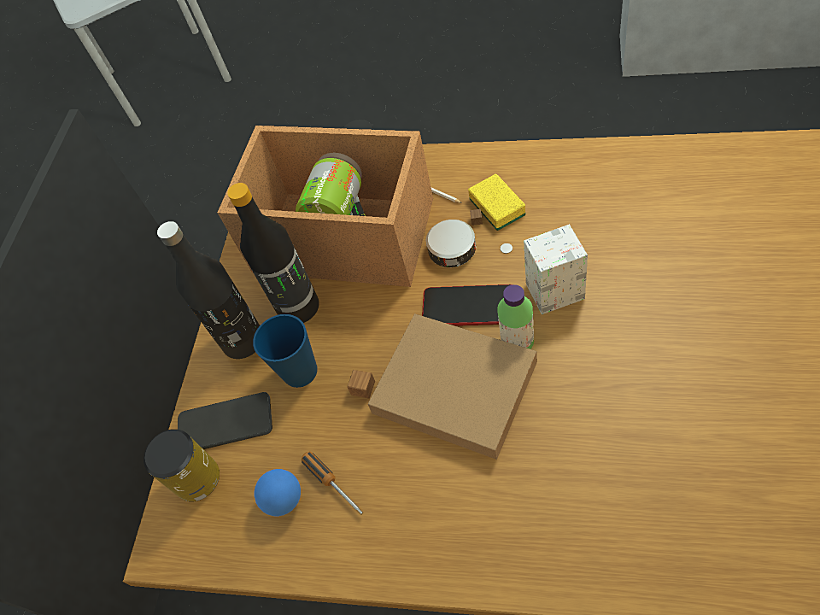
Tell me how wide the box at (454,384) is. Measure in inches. About 8.3 in
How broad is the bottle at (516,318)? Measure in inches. About 2.0 in
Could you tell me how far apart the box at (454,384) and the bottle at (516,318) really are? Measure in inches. About 5.4 in
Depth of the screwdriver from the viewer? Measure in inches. About 43.3 in
